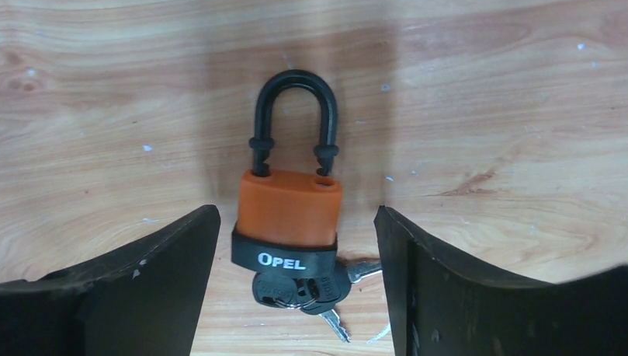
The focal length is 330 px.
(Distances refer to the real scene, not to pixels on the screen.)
* **direct distance the point at (x=541, y=202)–the point at (x=576, y=81):** 5 cm.
* **depth order the point at (x=69, y=46) vs the point at (x=541, y=202) - farther:** The point at (x=541, y=202).
* **Distance (the point at (x=445, y=258), the point at (x=69, y=46)):** 15 cm.
